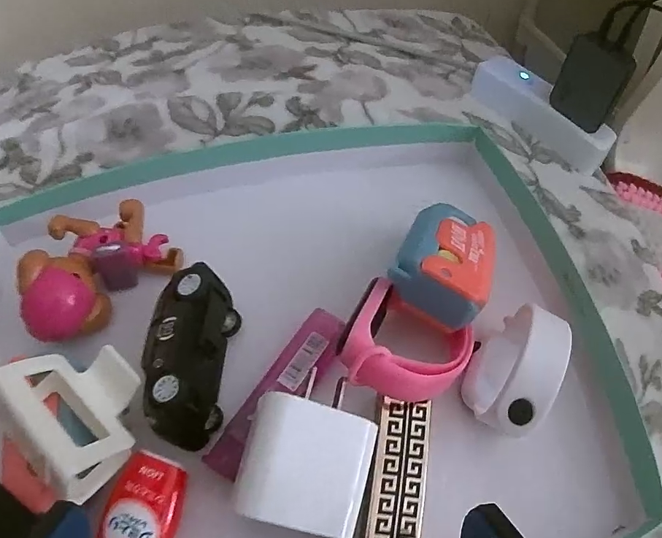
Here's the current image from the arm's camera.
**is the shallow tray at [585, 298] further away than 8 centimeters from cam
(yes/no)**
Yes

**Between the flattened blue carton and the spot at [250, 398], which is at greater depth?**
I can't find the flattened blue carton in this picture.

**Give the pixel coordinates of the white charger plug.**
[308, 466]

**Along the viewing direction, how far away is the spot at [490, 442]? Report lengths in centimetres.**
17.4 centimeters

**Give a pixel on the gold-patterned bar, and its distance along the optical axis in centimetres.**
[395, 502], 14.3 centimeters

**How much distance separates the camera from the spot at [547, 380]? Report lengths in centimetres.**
14.5 centimeters

